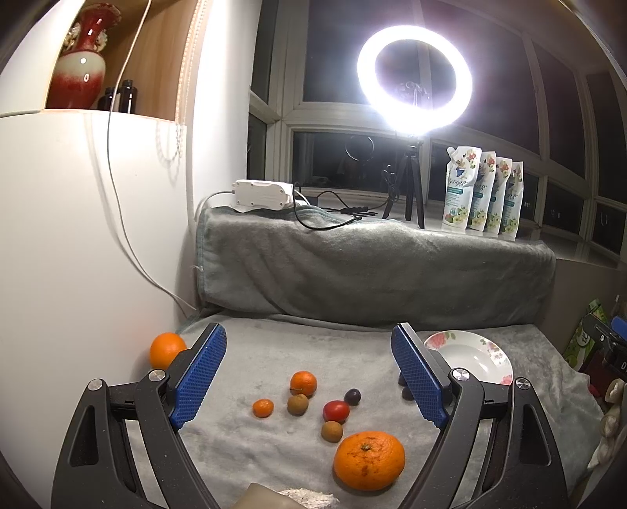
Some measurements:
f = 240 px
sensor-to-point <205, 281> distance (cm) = 42
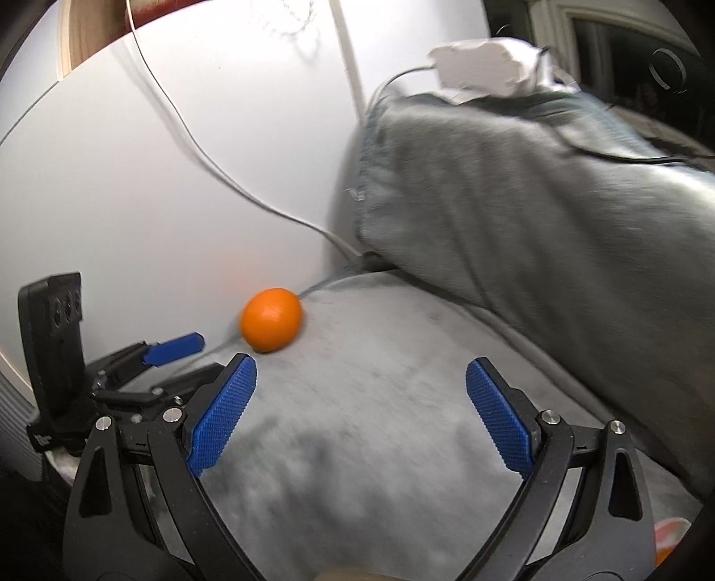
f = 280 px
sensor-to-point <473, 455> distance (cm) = 17
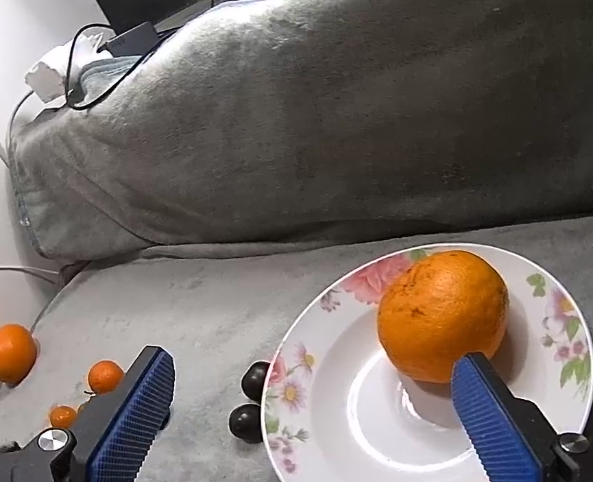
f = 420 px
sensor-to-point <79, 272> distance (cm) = 52
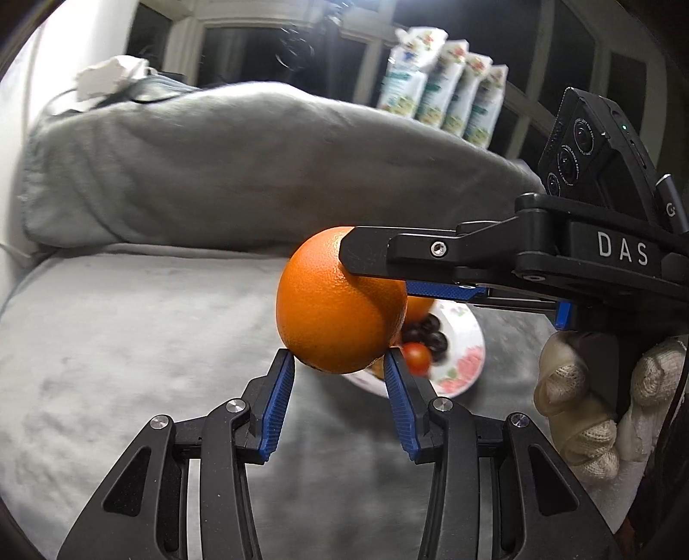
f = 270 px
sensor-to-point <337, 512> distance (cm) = 12
